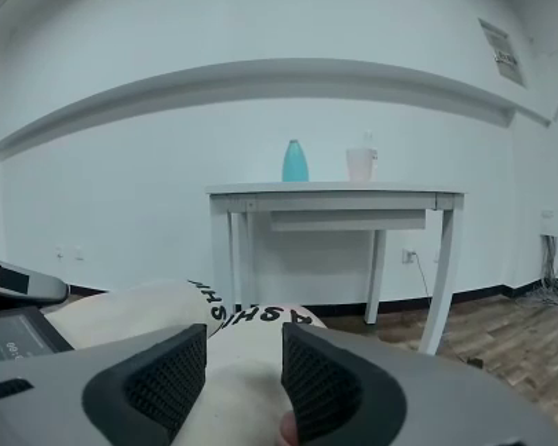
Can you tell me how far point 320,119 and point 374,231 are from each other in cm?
69.7

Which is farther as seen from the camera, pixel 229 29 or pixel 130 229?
pixel 130 229

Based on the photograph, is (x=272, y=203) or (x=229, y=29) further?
(x=229, y=29)

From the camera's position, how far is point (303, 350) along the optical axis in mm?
86

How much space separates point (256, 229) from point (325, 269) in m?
0.451

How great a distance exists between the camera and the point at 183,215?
116.0cm

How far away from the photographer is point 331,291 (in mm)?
1193

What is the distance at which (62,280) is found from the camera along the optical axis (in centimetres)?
119.6

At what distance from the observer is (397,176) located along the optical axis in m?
1.163

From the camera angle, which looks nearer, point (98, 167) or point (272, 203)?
point (272, 203)

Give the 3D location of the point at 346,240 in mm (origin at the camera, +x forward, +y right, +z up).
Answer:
(1154, 376, -95)

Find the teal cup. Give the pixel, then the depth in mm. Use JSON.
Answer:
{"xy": [296, 161], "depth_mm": 606}

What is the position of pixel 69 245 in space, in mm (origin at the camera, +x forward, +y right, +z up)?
(1164, -1660, -187)

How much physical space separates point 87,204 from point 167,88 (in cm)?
101.1

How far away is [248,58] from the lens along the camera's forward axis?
36.69 inches

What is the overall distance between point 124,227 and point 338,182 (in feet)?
4.402

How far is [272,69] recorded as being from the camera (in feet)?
3.362

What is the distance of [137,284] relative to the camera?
1205 millimetres
